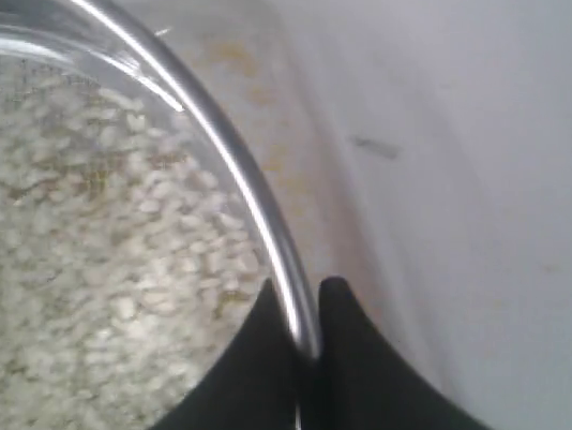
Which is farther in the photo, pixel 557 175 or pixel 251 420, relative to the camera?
pixel 557 175

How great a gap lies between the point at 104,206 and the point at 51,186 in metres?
0.01

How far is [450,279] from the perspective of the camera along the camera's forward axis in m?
0.15

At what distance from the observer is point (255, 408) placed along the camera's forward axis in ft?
0.26

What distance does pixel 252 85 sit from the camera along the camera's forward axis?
0.512ft

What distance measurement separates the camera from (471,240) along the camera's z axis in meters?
0.15

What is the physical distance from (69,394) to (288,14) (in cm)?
11.9

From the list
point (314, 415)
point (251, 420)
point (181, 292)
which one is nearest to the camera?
point (251, 420)

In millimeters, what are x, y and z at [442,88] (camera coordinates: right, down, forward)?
(45, -36, 149)

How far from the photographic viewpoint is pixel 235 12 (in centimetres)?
15.7

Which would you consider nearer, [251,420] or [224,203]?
[251,420]

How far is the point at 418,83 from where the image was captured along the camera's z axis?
15.0cm

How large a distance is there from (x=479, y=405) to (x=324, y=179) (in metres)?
0.07

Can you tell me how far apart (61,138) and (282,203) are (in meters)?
0.06

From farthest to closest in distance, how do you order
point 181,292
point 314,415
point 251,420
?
point 181,292 → point 314,415 → point 251,420

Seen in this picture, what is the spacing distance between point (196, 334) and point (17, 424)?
0.05 metres

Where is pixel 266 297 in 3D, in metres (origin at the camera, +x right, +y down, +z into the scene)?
(-0.004, 0.017, 0.110)

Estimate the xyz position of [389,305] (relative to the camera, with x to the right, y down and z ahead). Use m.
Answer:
(0.029, 0.025, 0.147)

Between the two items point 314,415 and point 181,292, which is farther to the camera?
point 181,292

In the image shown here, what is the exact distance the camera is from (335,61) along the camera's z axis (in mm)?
152

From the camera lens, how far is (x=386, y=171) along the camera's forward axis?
150mm

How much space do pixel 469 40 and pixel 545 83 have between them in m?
0.02

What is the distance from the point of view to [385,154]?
0.15 m
